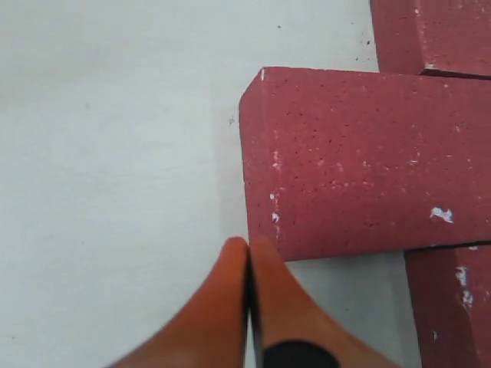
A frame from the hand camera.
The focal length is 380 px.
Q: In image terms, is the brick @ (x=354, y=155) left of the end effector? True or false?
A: false
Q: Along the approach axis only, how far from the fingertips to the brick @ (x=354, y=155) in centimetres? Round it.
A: ~12 cm
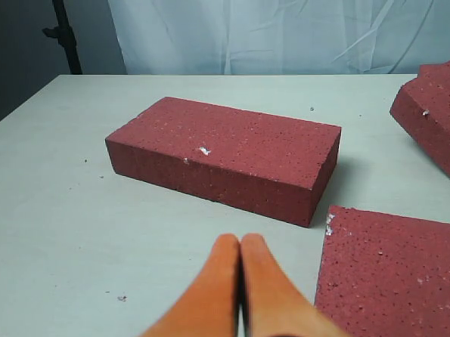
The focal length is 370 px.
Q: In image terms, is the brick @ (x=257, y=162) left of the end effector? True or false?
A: false
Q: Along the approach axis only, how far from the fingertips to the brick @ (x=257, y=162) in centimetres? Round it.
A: ~24 cm
